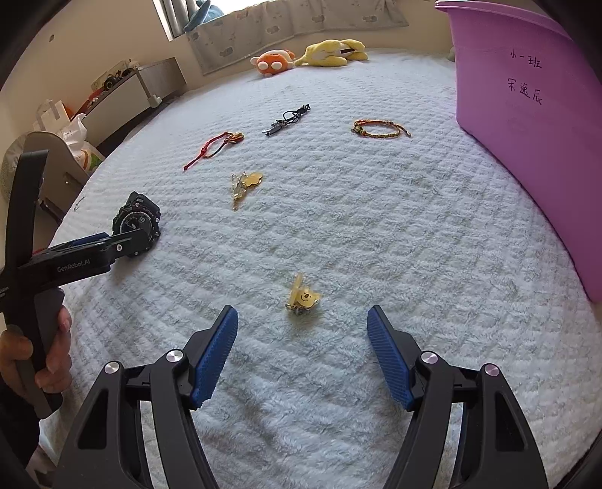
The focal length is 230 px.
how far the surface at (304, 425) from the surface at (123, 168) Roughly 24.2 inches in a straight line.
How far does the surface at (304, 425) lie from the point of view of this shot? Close to 3.7 inches.
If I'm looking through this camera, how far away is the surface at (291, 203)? The depth is 7.4 inches.
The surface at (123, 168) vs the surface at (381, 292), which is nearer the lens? Closer: the surface at (381, 292)
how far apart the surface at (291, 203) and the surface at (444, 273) approx 5.1 inches
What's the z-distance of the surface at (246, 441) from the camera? 3.7 inches, roughly.
